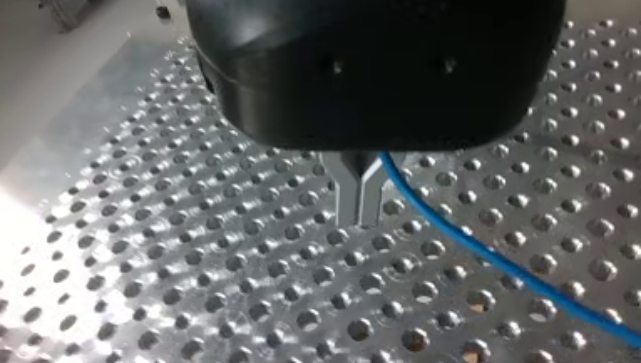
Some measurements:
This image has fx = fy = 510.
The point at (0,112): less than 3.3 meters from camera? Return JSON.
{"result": true}

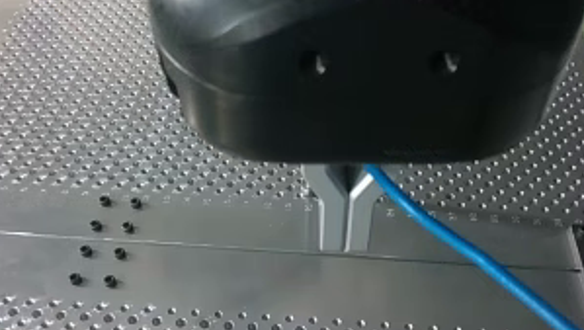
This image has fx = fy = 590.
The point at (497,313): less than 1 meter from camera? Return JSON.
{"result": true}

